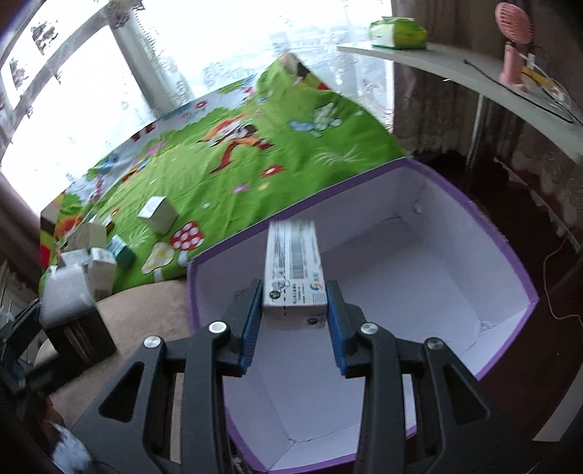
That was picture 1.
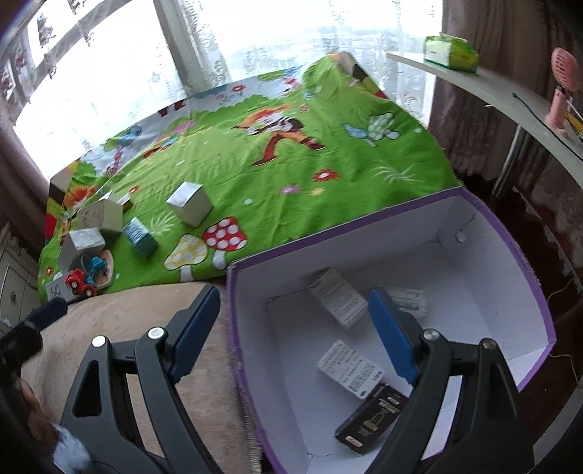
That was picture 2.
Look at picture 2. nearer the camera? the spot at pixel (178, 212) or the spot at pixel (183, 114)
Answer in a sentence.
The spot at pixel (178, 212) sits closer.
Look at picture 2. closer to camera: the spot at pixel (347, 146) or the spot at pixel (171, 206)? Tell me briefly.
the spot at pixel (171, 206)
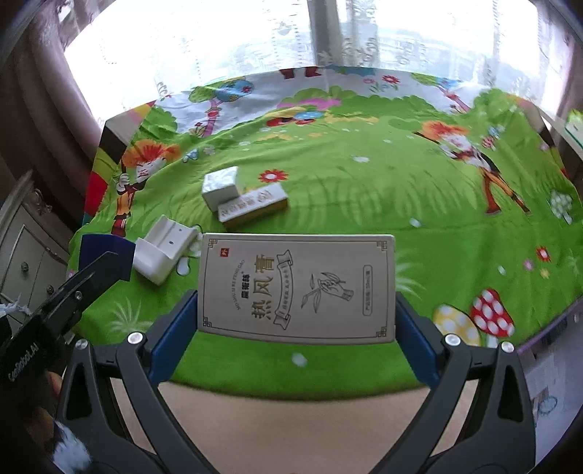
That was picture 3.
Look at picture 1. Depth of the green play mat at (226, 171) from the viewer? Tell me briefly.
Roughly 34.8 cm.
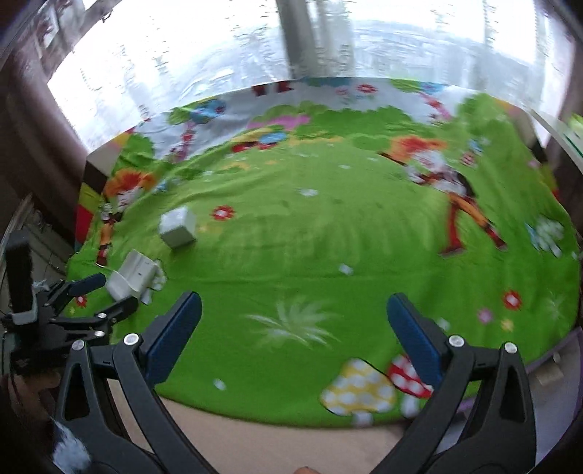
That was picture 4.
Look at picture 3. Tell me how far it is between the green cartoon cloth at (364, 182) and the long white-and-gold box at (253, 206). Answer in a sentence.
My estimate is 13.9 cm.
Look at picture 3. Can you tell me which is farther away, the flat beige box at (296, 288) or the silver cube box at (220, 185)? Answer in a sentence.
The farther one is the silver cube box.
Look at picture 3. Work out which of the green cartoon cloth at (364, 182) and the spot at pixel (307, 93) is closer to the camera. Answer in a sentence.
The green cartoon cloth at (364, 182) is the nearer one.
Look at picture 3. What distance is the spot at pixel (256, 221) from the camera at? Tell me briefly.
About 25.0 cm.
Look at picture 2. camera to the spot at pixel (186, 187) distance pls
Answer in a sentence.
It's 26.6 cm away.
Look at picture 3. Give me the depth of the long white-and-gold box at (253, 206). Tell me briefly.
Close to 24.5 cm.
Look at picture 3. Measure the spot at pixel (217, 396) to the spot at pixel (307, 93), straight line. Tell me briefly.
Close to 57.1 cm.
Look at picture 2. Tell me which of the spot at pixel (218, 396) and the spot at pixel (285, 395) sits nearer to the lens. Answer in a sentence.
I'd say the spot at pixel (218, 396).
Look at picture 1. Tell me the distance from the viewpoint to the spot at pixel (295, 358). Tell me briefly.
Estimated at 24.6 cm.
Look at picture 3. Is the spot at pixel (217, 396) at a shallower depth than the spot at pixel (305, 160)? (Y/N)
Y
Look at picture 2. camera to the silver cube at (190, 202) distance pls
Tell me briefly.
Depth: 25.2 cm.
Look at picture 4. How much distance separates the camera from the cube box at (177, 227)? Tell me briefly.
Around 26.5 cm.
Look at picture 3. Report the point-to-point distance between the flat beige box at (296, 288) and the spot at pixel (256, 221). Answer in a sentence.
It comes to 16.5 cm.
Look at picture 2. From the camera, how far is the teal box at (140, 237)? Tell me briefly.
Depth: 24.4 cm.
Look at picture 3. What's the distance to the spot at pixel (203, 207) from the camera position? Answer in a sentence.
That's 28.1 cm.
